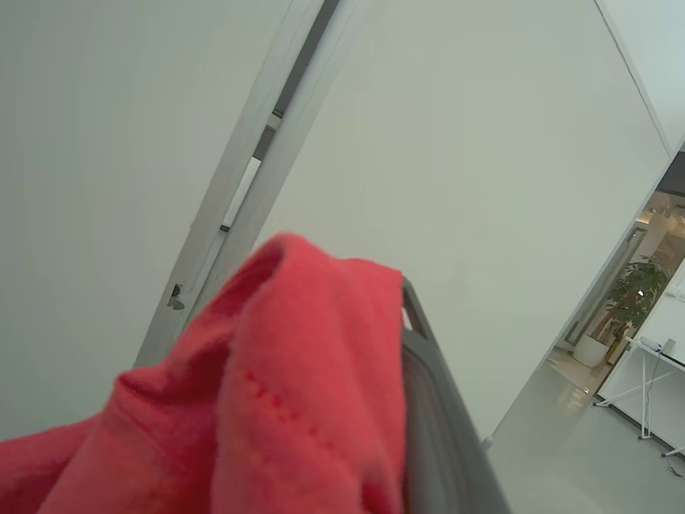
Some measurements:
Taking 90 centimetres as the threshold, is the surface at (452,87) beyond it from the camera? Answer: No.
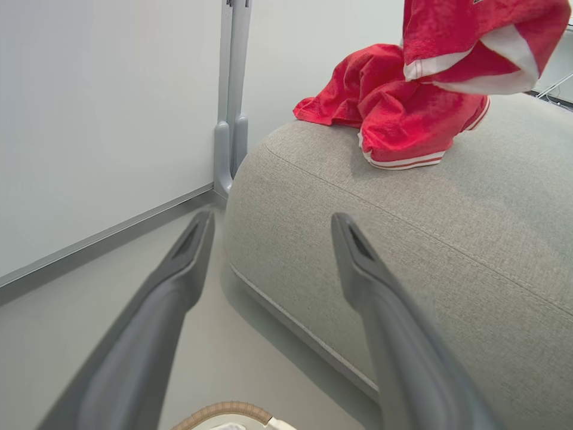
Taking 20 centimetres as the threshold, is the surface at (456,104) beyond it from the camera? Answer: Yes.
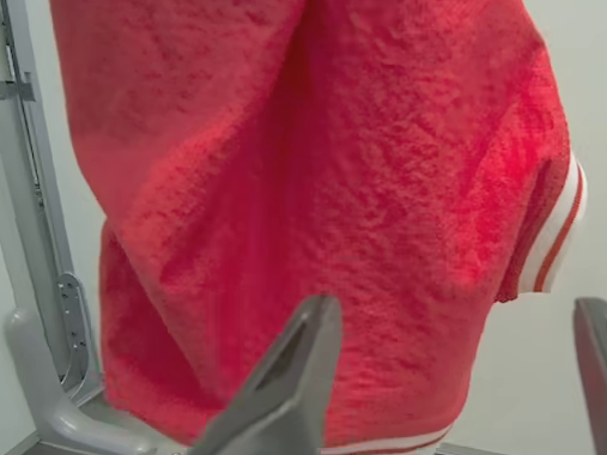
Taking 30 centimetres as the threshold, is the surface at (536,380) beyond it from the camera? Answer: Yes.
